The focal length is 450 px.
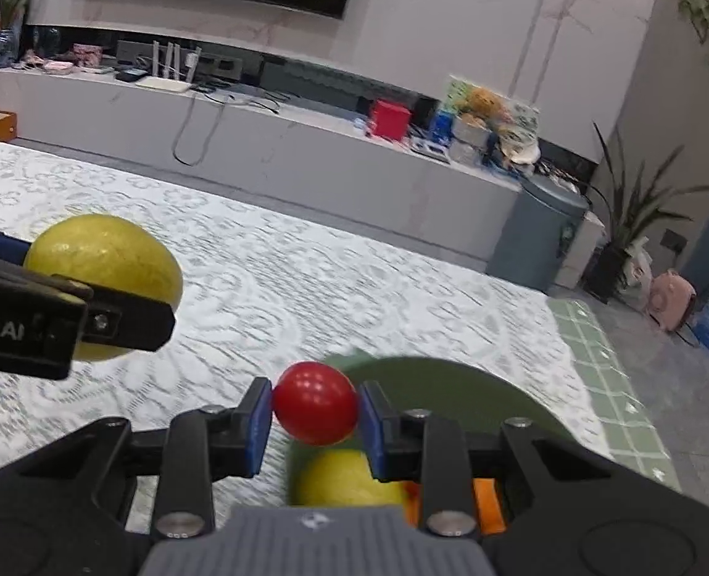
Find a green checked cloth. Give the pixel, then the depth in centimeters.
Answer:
[614,378], 50.2 centimeters

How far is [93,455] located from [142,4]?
79.79 inches

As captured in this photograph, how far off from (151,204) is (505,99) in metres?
1.521

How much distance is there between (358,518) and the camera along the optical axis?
0.058 m

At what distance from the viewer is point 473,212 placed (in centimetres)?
162.0

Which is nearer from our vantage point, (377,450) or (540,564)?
(540,564)

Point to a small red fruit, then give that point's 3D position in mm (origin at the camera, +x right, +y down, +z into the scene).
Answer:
(315, 402), at (-11, 34, 134)

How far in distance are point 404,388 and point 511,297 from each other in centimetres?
35.1

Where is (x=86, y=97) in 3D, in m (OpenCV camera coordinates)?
(-1.019, -0.737, 1.461)

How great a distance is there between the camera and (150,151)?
5.124ft

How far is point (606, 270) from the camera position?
173.5 cm

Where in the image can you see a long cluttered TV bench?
(261, 137)

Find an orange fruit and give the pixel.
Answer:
(487,502)

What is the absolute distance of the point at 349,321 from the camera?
0.449 metres

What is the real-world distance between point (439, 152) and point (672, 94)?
1144mm

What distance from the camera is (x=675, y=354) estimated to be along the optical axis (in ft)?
5.250

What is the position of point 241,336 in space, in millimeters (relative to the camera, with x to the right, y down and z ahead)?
(-95, 42, 385)

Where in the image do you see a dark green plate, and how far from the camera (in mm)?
[454, 396], 303 mm

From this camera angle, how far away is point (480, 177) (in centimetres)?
156.2

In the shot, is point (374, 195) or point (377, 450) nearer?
point (377, 450)

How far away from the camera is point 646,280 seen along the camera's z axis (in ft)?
5.704

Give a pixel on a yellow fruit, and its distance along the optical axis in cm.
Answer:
(345, 476), 22.6 cm

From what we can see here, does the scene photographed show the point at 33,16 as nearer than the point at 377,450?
No
